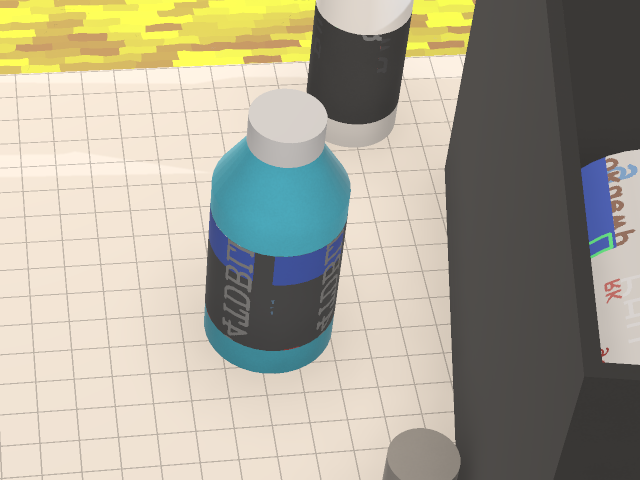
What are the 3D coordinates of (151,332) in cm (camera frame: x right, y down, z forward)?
(-7.1, 3.9, 77.2)

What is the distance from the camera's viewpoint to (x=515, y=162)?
2.087ft

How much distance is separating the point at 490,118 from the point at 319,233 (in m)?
0.080

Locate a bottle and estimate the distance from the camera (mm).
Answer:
(276, 238), 701 mm

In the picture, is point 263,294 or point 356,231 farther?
point 356,231

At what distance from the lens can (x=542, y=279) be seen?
564mm

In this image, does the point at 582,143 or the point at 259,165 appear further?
the point at 582,143

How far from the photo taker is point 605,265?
0.669 m

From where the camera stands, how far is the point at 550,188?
22.10 inches

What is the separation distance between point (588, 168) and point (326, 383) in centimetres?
14.4

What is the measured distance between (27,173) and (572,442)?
1.273 ft

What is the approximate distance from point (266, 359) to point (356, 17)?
0.519 feet

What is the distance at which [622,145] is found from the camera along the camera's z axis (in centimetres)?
83.3

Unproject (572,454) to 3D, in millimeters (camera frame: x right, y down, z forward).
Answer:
(71, 60, 514)

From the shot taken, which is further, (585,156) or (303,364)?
(585,156)

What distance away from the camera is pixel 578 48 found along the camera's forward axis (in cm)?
79.1

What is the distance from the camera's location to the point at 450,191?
824 millimetres

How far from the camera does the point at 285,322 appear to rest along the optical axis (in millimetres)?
738
